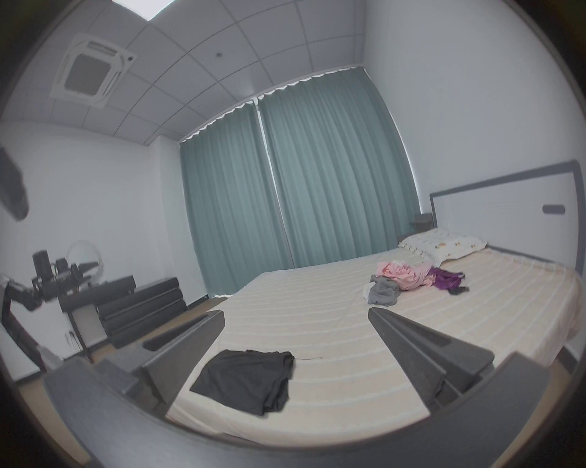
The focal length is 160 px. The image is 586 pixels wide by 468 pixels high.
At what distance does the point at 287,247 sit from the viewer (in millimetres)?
1985

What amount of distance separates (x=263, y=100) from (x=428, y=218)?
2.634 m

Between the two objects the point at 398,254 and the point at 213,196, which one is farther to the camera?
the point at 213,196

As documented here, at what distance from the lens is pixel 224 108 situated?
1953 millimetres

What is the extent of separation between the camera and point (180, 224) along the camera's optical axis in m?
2.226

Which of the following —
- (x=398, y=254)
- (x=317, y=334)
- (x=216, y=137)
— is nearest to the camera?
(x=317, y=334)

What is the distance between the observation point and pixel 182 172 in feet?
7.739

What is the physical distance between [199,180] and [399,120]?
9.676ft

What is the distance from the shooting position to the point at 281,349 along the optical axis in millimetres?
512

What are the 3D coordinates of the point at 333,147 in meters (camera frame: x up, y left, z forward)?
(1.043, -0.484, 1.722)

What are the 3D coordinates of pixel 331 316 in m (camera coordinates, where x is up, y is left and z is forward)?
(-0.372, -0.176, 0.658)

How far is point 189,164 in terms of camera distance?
7.559ft

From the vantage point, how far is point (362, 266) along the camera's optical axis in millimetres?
1216

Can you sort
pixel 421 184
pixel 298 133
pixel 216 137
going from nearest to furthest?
pixel 421 184
pixel 298 133
pixel 216 137

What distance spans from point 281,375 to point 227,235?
6.890 feet

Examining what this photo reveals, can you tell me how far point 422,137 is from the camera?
1.110 meters

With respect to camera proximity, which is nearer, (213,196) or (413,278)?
(413,278)

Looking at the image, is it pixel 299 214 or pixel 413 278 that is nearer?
pixel 413 278

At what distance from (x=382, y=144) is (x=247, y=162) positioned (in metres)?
1.751

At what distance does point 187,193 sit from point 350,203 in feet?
8.407

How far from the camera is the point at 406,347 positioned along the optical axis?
54mm

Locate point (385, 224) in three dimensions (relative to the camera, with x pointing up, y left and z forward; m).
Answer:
(0.116, -1.083, 1.687)

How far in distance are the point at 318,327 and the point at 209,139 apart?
2888 mm
